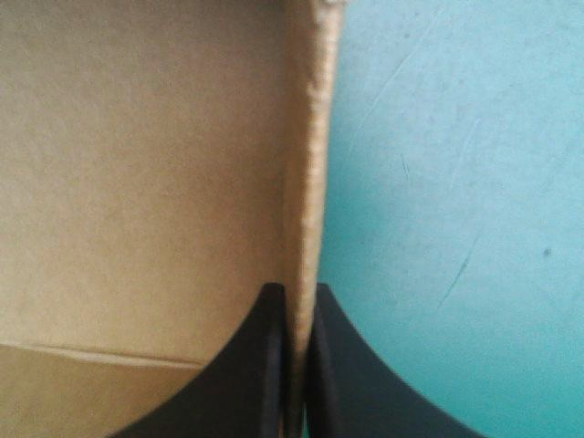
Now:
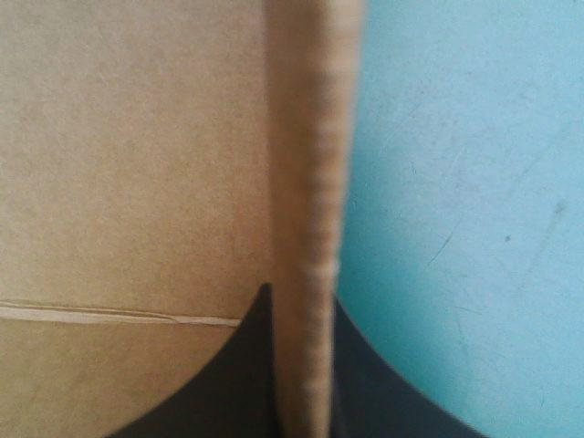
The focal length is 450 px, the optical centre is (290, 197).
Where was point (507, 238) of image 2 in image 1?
[546, 252]
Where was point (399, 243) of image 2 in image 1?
[394, 278]
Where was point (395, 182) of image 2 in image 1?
[379, 190]
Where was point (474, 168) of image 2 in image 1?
[494, 154]
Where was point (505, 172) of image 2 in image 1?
[540, 154]
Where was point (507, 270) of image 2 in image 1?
[549, 296]
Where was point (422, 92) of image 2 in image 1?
[405, 38]
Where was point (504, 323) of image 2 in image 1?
[546, 367]
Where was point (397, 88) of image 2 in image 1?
[365, 36]
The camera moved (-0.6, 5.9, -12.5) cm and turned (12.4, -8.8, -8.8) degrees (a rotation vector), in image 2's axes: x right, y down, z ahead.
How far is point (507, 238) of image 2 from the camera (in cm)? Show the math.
Match in image 1: (546, 252)
Lens distortion: small
With the camera's turn undone = (546, 252) rotated by (-12.4, 8.8, 8.8) degrees = (647, 420)
Shift in y = 420 − 238 = 182 px
Pixels from centre = 420 − 197 = 223 px
Depth = (focal length × move down − pixels from centre × move ahead) / shift = (450 × 5.9 − 223 × (-12.5)) / 182 = (2655 − (-2787.5)) / 182 = 5442.5 / 182 = 29.9 cm
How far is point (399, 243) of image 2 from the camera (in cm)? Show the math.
Match in image 1: (394, 278)
Lens distortion: small
With the camera's turn undone = (394, 278) rotated by (-12.4, 8.8, 8.8) degrees = (457, 414)
Shift in y = 414 − 243 = 171 px
Pixels from centre = 414 − 197 = 217 px
Depth = (focal length × move down − pixels from centre × move ahead) / shift = (450 × 5.9 − 217 × (-12.5)) / 171 = (2655 − (-2712.5)) / 171 = 5367.5 / 171 = 31.4 cm
